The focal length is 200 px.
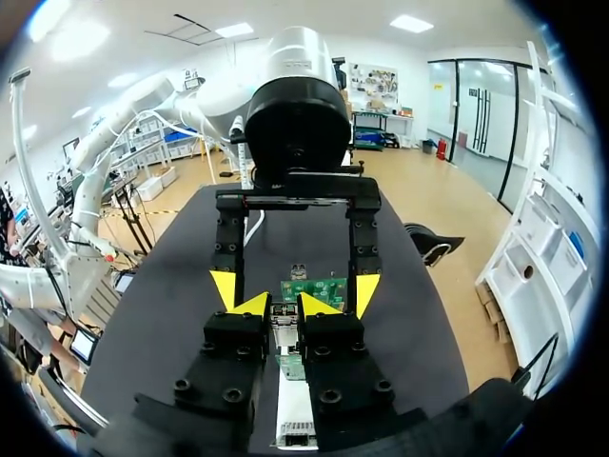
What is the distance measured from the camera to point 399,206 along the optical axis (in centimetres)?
182.8

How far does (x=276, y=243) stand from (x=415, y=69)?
176.83 inches

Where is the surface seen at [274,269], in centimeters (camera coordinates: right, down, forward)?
(-3.4, 9.5, 39.3)

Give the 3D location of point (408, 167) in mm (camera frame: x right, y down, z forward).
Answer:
(1815, -855, 2661)

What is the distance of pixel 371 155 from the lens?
120.81 inches

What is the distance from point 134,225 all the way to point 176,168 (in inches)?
88.44

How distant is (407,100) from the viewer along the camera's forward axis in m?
2.981

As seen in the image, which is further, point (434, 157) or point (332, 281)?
point (434, 157)

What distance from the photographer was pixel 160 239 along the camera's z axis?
491mm

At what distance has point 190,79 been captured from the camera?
2.848 m

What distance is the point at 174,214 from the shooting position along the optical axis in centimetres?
208.7

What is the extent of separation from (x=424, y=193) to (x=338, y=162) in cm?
243.9

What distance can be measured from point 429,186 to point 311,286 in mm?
2703

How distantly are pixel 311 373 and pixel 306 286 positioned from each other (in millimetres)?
136

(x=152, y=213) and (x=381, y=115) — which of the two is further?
(x=381, y=115)

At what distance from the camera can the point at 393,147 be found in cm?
339.0

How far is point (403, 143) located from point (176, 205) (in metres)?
4.176

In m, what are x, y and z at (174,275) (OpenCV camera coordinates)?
(-0.262, 0.120, 0.384)

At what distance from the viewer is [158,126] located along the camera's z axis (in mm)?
3596

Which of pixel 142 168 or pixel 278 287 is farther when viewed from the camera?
pixel 142 168

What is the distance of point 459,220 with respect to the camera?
61.12 inches

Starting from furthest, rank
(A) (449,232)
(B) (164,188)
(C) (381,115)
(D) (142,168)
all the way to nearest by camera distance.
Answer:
(D) (142,168) > (C) (381,115) > (B) (164,188) > (A) (449,232)

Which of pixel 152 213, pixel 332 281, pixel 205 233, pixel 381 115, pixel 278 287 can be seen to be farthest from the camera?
pixel 381 115
